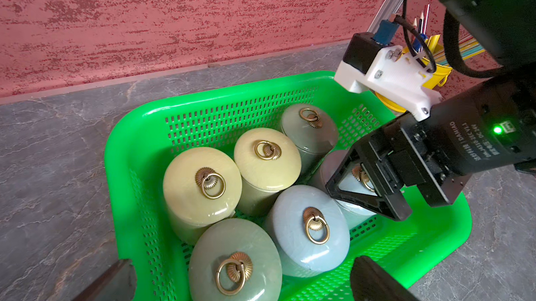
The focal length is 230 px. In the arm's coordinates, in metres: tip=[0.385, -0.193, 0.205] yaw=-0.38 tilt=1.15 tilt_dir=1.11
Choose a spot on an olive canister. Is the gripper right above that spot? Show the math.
Olive canister: at (201, 181)
Going straight down, the gripper lands at: (219, 298)
Error right in the image: about -0.023 m
Error up in the image: about 0.087 m
Image right, in the arm's axes = (cos(yaw), sin(yaw)) = (cos(-0.38), sin(-0.38)) = (0.929, -0.371)
Image up, in the arm's axes = (-sin(yaw), cos(yaw)) = (0.371, 0.929)
Move = error right * image right + error up * image up = -0.023 * (0.929, -0.371) + 0.087 * (0.371, 0.929) = (0.011, 0.089) m
Target = tip + move = (0.385, -0.193) + (0.011, 0.089) = (0.396, -0.104) m
Length of the move = sqrt(0.011^2 + 0.089^2) = 0.090 m
Lined up (within 0.02 m)? 0.090 >= 0.02, so no
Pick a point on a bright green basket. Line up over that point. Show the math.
Bright green basket: at (206, 119)
Going straight down, the gripper lands at: (219, 298)
Error right in the image: about -0.027 m
Error up in the image: about 0.192 m
Image right, in the arm's axes = (cos(yaw), sin(yaw)) = (cos(-0.38), sin(-0.38)) = (0.929, -0.371)
Image up, in the arm's axes = (-sin(yaw), cos(yaw)) = (0.371, 0.929)
Move = error right * image right + error up * image up = -0.027 * (0.929, -0.371) + 0.192 * (0.371, 0.929) = (0.046, 0.188) m
Target = tip + move = (0.385, -0.193) + (0.046, 0.188) = (0.431, -0.005) m
Length of the move = sqrt(0.046^2 + 0.188^2) = 0.194 m
Lined up to begin with (within 0.02 m)? 0.194 >= 0.02, so no
